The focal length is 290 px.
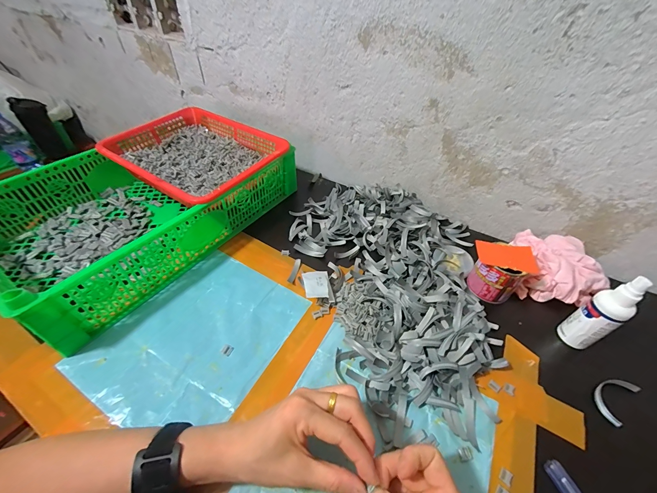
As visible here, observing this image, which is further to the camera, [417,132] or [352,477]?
[417,132]

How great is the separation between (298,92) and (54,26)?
84.8cm

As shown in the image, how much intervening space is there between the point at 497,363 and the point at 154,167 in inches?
26.19

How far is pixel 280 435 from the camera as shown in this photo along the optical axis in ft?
0.778

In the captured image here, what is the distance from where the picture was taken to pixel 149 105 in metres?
0.915

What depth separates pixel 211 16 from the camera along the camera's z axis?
1.926 feet

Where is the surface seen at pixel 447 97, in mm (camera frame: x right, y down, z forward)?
(191, -239, 461)

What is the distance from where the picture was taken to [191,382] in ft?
1.129

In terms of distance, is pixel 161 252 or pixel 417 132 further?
pixel 417 132

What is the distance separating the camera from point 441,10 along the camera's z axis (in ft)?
1.318

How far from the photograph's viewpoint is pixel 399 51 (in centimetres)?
45.6

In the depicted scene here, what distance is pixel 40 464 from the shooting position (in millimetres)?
239

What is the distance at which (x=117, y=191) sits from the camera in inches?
22.30

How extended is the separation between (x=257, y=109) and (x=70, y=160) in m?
0.370

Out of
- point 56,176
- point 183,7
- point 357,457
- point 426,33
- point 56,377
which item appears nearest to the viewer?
point 357,457

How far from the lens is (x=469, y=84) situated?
436 mm

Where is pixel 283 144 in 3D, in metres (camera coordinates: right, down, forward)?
(-0.085, -0.192, 0.542)

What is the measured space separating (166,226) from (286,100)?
0.387m

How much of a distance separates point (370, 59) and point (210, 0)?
0.357 meters

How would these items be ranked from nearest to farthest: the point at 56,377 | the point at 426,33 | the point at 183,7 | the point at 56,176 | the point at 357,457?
the point at 357,457, the point at 56,377, the point at 426,33, the point at 56,176, the point at 183,7

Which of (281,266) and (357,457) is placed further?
(281,266)

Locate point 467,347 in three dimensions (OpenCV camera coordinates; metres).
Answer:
(0.173, 0.126, 0.358)

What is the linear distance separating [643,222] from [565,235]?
92 millimetres
